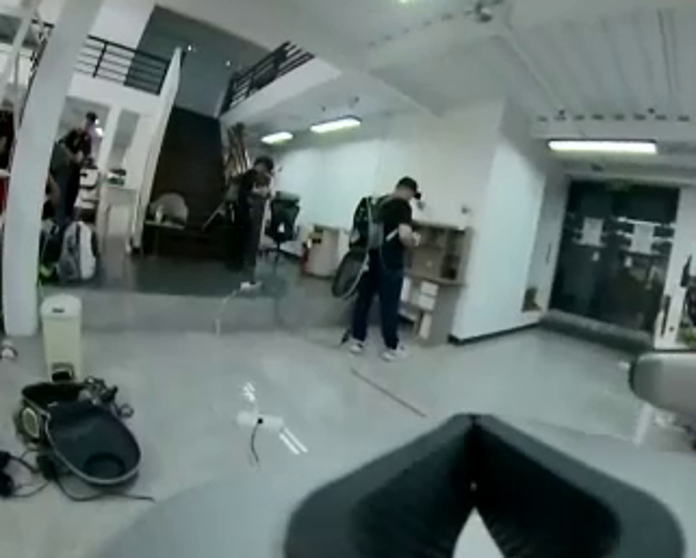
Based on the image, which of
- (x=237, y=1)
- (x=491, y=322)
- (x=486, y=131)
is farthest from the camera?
(x=491, y=322)

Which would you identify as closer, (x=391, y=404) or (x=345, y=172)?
(x=391, y=404)

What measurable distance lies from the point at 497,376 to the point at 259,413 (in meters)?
1.995

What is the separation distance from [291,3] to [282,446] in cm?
329.6

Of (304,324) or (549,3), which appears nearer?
(549,3)

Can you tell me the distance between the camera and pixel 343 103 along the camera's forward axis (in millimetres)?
4483

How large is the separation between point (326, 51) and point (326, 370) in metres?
2.825

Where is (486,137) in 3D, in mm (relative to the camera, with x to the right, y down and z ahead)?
(1447, -1571, 3163)

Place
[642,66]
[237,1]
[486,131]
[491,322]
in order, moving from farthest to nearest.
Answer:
[491,322] → [486,131] → [237,1] → [642,66]

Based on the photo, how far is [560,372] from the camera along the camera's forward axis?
2.828 metres

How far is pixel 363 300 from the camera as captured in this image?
293.6 centimetres

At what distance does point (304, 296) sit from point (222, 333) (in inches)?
36.49

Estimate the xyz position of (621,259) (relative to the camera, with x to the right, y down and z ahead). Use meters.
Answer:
(4.113, -0.256, 3.834)

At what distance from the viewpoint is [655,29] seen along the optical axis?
1.192 metres

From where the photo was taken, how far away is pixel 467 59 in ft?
8.522

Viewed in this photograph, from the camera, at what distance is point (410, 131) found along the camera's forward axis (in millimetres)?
4068

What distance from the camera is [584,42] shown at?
170.8 centimetres

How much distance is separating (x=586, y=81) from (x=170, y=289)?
420.7 centimetres

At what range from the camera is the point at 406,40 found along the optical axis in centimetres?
249.5

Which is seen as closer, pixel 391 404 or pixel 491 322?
pixel 391 404

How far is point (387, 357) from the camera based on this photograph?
285.1 centimetres

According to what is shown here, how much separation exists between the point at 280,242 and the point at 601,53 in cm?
532.9

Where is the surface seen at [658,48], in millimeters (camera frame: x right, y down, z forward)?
(2135, -1755, 1340)
